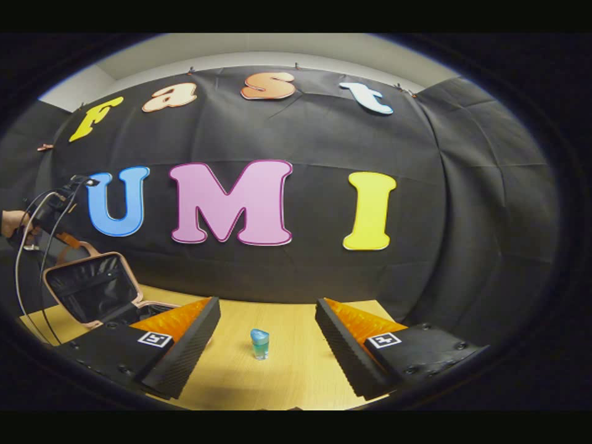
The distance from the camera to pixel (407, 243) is 588 mm.
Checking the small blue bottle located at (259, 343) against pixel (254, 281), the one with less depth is the small blue bottle located at (259, 343).
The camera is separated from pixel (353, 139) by 512 mm.
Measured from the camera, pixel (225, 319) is 484 mm away.
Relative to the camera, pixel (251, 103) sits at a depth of 463 mm.
